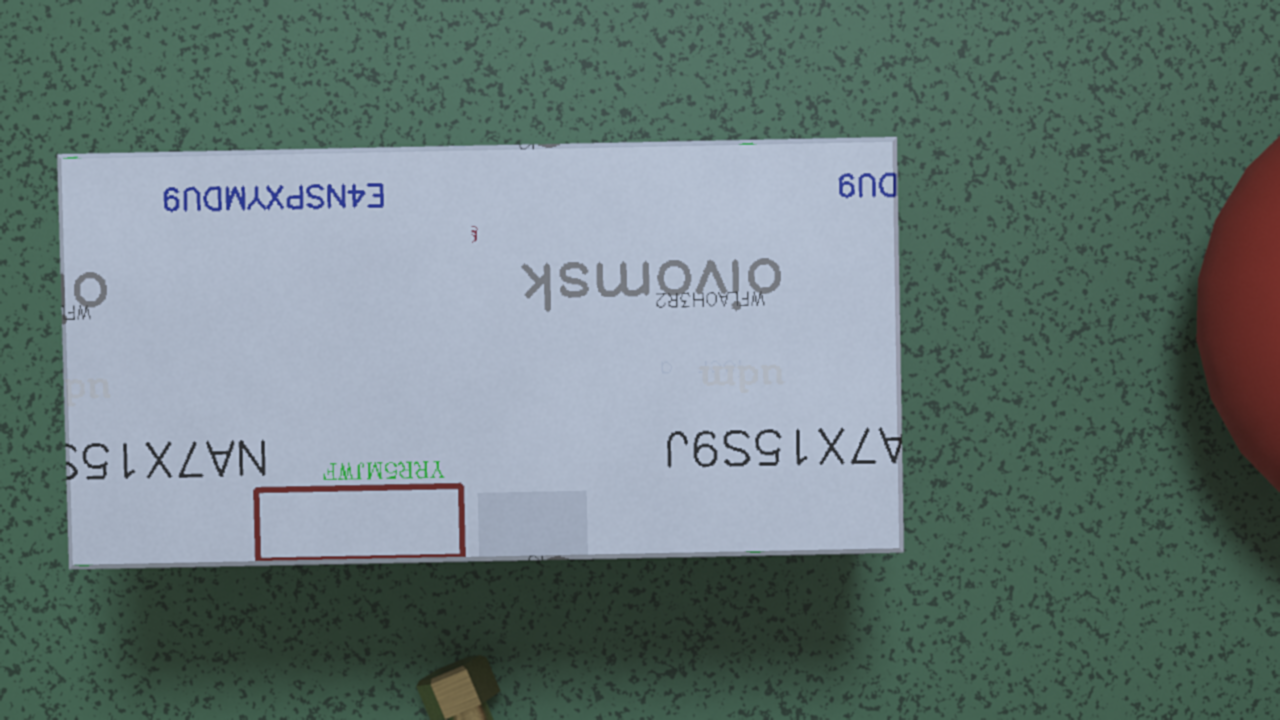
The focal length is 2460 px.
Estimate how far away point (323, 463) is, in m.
0.389
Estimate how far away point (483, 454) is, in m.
0.389
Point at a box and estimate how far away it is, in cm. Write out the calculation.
Location: (481, 353)
Endpoints: (63, 361), (899, 344)
Size in pixels = sqrt((899 - 63)^2 + (361 - 344)^2) = 836 px
Physical size ≈ 13.2 cm
Depth = focal length * physical size / size in pixels = 2460 * 13.2 / 836 = 38.8 cm
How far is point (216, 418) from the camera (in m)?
0.389
